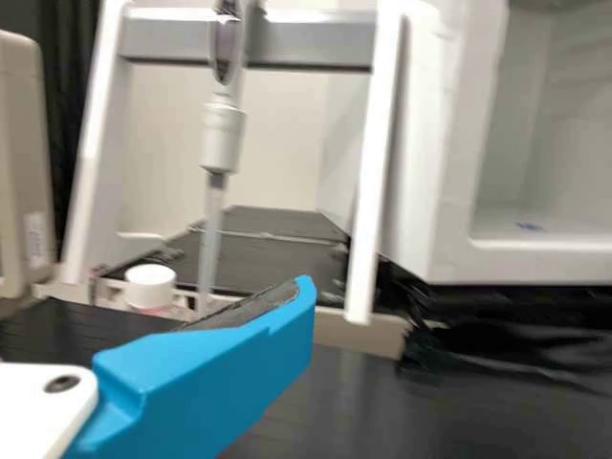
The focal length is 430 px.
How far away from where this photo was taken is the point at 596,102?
1.629ft

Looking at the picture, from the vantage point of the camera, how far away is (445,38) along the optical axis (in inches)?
12.00

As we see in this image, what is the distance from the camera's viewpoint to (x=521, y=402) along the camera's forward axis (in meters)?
0.267

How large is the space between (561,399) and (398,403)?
0.350 ft

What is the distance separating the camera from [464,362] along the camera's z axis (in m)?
0.316

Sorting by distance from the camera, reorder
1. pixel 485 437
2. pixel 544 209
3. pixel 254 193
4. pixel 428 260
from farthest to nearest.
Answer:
1. pixel 254 193
2. pixel 544 209
3. pixel 428 260
4. pixel 485 437

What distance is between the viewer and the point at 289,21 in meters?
0.374

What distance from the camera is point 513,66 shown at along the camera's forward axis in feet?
1.868

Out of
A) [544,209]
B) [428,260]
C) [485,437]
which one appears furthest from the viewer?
[544,209]

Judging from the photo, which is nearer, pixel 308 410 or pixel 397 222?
pixel 308 410

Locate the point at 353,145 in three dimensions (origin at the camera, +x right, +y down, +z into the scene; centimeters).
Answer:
(5.1, -8.9, 46.1)

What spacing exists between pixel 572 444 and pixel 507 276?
5.08 inches

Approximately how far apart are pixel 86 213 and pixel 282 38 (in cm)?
24.2

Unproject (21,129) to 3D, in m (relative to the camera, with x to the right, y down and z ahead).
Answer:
(-0.233, -0.081, 0.354)

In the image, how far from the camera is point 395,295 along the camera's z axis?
1.351ft

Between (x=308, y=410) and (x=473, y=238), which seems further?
(x=473, y=238)

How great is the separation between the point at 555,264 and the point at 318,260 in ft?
0.882

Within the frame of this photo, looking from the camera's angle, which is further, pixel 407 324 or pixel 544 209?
pixel 544 209

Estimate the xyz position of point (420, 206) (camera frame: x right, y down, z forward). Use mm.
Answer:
(87, -18, 329)

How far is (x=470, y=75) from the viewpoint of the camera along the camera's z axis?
0.294 metres

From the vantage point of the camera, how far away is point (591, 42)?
49.9 centimetres

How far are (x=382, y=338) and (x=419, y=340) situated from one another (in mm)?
41

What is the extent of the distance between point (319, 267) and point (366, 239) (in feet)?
0.552
